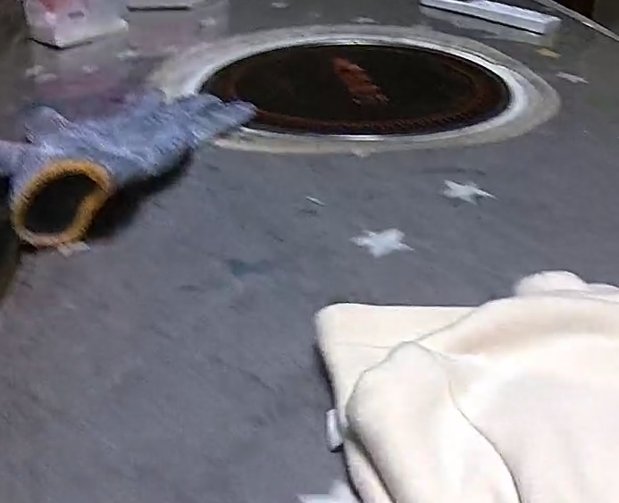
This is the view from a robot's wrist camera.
For the spot at pixel [509, 47] and the spot at pixel [513, 364], whose distance to the camera is larger?
=> spot at pixel [509, 47]
How far does the spot at pixel [476, 98] lie from the point of view of this shot? [cm]
=> 47.8
how far apart the spot at pixel [53, 323] and the spot at pixel [604, 109]
[cm]
=> 41.0
Which is farther out, the spot at pixel [53, 323] or the spot at pixel [604, 109]?
=> spot at pixel [604, 109]
Depth order question: does the spot at pixel [608, 459] come after the spot at pixel [26, 300] going away from the camera? (Y/N)
=> N
Estimate the distance that separates the spot at pixel [608, 459] and the spot at pixel [476, 98]. [cm]
=> 36.3
Let me check the distance from the spot at pixel [509, 47] to the spot at pixel [26, 300]. [cm]
=> 49.6
